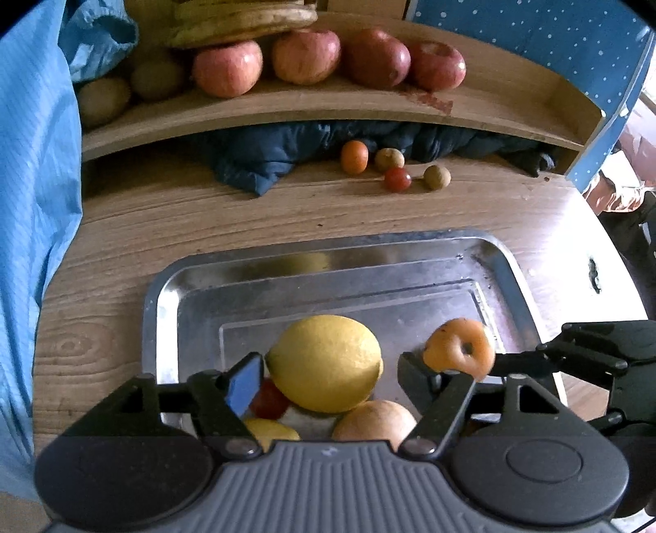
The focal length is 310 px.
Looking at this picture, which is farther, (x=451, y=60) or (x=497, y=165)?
(x=497, y=165)

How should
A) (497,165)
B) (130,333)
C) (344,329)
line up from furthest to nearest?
1. (497,165)
2. (130,333)
3. (344,329)

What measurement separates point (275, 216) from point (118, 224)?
15.5 cm

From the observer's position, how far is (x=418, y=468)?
51 mm

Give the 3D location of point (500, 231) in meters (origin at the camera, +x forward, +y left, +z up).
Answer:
(0.276, -0.175, 0.055)

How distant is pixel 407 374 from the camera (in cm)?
12.8

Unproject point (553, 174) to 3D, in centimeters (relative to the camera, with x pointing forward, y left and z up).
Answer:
(35.5, -34.4, 17.1)

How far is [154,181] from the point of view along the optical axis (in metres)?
0.259

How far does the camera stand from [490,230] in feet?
0.903

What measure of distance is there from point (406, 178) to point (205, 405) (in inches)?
10.25

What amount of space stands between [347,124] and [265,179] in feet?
0.302

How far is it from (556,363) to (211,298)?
0.240 meters

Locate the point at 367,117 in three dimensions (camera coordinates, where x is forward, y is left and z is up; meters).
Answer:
(0.248, -0.033, 0.153)

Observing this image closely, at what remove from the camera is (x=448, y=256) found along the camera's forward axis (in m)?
0.248

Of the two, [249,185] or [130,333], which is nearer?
[130,333]

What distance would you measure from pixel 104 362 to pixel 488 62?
533mm

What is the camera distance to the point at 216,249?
23.1 centimetres

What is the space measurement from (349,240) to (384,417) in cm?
13.3

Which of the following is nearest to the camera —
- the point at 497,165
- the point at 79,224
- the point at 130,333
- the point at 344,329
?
the point at 344,329

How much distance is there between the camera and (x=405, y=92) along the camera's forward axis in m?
0.266

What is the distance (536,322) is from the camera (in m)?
0.213

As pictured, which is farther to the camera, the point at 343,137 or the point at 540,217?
the point at 540,217

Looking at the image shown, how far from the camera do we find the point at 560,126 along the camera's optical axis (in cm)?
31.2
